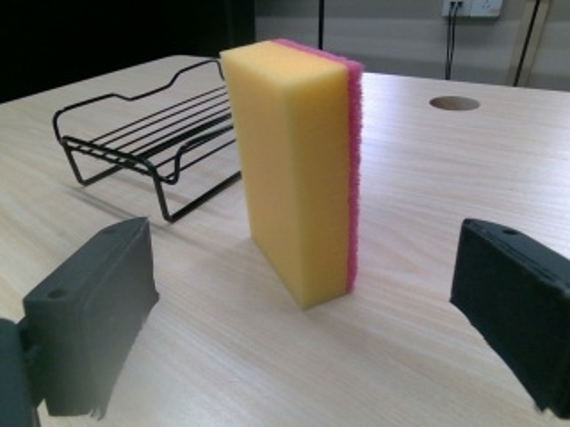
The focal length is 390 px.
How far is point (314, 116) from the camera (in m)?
0.133
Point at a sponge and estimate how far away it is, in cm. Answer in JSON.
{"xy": [293, 84], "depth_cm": 12.7}
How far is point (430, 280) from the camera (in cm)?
19.5
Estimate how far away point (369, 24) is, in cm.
134.2
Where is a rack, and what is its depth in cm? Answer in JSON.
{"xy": [170, 132], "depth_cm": 39.6}
